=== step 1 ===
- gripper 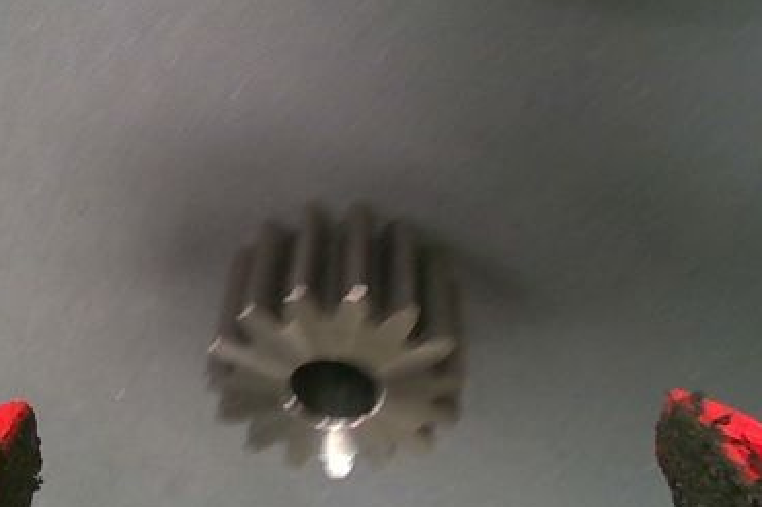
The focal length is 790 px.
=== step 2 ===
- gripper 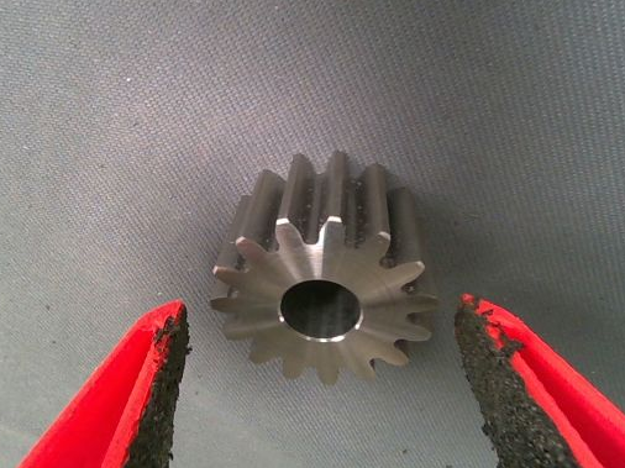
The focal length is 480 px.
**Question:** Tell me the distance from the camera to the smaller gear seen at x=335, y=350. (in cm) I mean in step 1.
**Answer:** 12.1

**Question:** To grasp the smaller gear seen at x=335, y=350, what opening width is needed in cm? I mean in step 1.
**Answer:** 3.9

